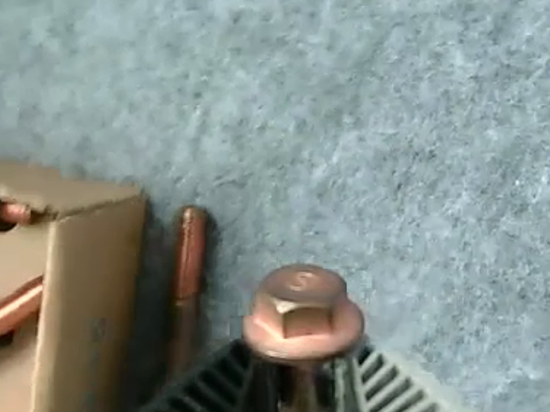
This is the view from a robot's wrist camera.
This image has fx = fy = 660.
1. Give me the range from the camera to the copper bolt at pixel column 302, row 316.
The depth is 11.4 cm.
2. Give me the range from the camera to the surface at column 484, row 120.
The depth is 18.1 cm.
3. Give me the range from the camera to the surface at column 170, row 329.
The depth is 20.8 cm.
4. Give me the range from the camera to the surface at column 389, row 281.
The depth is 19.5 cm.
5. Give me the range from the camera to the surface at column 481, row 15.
The depth is 17.6 cm.
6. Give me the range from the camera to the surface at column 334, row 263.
The depth is 19.8 cm.
